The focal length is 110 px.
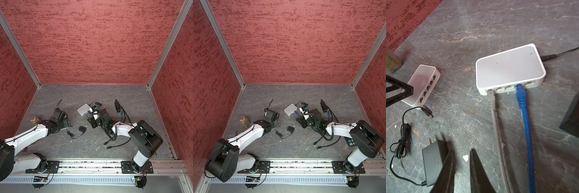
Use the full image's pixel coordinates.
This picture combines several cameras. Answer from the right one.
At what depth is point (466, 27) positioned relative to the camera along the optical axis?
323 millimetres

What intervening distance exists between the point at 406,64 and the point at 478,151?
0.355 m

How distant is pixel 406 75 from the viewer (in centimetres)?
30.3

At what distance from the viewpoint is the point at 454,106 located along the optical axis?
0.213 meters

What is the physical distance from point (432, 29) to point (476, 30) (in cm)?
20.3

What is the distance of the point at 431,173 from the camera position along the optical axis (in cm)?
14.8

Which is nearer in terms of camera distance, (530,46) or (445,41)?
(530,46)

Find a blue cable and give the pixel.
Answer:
(523,106)

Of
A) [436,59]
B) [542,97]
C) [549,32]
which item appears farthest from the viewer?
[436,59]

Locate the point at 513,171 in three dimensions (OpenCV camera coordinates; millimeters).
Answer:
(37, 89, 152)

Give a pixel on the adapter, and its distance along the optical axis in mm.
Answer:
(434, 163), 152 mm

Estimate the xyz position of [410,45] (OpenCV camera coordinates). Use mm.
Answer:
(-285, -191, 379)

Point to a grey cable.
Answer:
(491,101)

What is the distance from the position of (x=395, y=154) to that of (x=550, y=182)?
0.227 metres

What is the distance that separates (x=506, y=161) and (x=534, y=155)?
35mm

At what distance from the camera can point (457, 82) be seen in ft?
0.782

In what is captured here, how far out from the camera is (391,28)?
40.6 cm

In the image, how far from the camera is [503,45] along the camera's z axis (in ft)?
0.826

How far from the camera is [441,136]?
191mm

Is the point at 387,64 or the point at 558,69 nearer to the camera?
the point at 558,69
